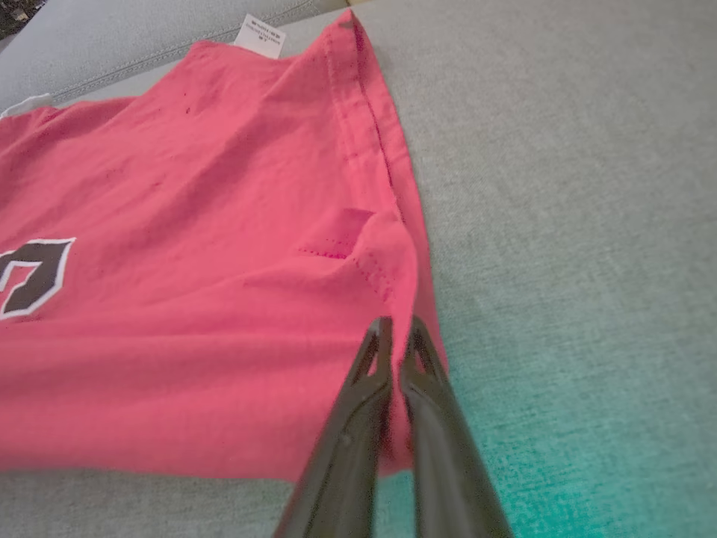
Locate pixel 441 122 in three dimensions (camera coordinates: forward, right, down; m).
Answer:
(0.176, 0.039, -0.068)

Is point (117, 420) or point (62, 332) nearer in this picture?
point (117, 420)

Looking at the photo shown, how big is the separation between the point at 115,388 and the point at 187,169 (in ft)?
0.33

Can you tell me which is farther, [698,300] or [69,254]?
[69,254]

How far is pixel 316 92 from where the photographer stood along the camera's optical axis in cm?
19.1

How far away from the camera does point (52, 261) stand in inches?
6.58

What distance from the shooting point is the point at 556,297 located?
0.12m

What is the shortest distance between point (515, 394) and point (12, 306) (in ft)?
0.65

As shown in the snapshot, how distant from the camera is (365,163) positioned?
0.527 feet

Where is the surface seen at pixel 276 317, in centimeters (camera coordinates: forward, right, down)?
(12.5, -2.7, 1.6)

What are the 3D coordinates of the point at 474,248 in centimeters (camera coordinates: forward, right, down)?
(13.2, 4.2, -0.8)

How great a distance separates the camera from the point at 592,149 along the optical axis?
0.15m

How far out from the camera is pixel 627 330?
4.16 inches

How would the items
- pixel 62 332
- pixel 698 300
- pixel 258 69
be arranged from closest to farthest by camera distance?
pixel 698 300
pixel 62 332
pixel 258 69

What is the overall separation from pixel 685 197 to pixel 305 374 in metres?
0.15

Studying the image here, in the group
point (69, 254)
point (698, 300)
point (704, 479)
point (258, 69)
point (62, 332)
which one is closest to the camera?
point (704, 479)

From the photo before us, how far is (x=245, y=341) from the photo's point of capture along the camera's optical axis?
120 mm

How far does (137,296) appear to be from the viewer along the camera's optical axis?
0.486 ft

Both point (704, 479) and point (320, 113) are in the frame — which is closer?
point (704, 479)

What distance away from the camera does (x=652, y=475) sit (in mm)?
87

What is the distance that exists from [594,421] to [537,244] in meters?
0.06

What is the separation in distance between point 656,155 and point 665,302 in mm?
68

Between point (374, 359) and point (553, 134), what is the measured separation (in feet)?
0.43
